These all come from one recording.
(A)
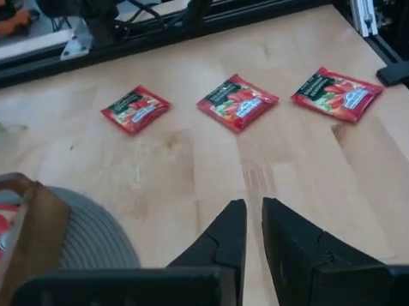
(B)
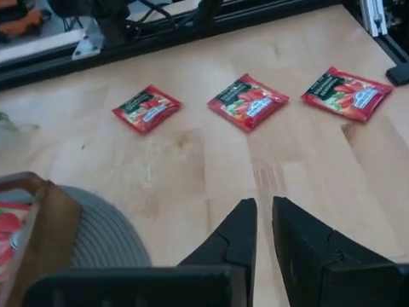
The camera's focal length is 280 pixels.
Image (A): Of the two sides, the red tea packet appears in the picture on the right.
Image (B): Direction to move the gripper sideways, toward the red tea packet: right.
